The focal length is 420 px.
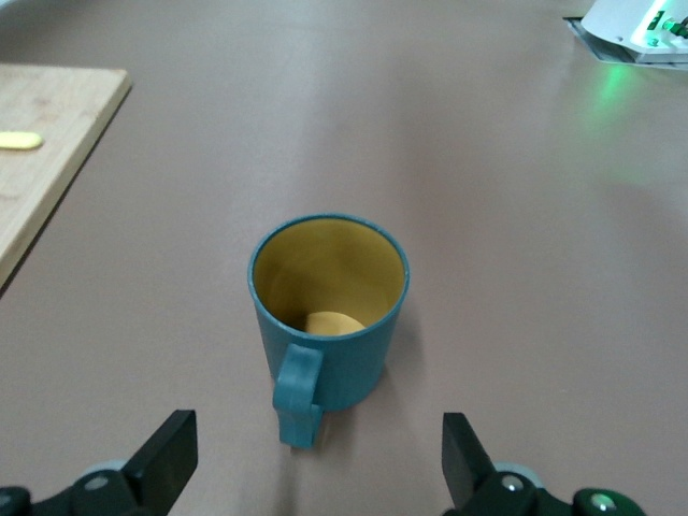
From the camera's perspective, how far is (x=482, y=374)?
282 mm

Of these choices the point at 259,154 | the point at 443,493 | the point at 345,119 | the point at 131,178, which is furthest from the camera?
the point at 345,119

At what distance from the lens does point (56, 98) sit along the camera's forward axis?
0.435 m

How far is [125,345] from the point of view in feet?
0.910

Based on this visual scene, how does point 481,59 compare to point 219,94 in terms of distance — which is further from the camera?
point 481,59

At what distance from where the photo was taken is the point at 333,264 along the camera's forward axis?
0.832 feet

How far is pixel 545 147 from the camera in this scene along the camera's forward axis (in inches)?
18.59

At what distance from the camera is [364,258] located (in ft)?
0.789

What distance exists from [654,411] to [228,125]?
1.498 ft

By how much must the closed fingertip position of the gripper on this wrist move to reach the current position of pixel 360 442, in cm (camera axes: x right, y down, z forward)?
(1.8, 4.5, 8.3)

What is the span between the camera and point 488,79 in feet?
1.897

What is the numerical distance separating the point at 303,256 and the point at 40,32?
60.3cm

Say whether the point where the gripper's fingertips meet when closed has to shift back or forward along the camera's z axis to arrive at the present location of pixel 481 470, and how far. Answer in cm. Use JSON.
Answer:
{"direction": "back", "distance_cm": 5.1}

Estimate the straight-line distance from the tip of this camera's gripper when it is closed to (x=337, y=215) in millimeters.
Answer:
106

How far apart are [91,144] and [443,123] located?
38.1cm

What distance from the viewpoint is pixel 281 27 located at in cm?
64.7

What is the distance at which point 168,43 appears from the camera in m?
0.580

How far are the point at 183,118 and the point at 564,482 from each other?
475 mm

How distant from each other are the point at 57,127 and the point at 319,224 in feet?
1.113

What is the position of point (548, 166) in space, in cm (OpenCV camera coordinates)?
(21.8, -10.5, 44.8)

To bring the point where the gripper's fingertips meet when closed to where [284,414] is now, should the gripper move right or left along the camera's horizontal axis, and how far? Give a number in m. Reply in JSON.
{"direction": "left", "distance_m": 0.019}

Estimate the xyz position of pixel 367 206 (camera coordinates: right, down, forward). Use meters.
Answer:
(0.018, -0.052, 0.386)

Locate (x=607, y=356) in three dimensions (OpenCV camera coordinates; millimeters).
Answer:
(187, 67, 297)

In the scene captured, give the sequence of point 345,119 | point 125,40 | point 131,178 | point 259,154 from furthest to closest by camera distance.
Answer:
1. point 125,40
2. point 345,119
3. point 259,154
4. point 131,178

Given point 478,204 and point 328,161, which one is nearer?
point 478,204

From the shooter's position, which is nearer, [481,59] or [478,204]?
[478,204]

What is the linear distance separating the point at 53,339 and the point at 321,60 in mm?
480
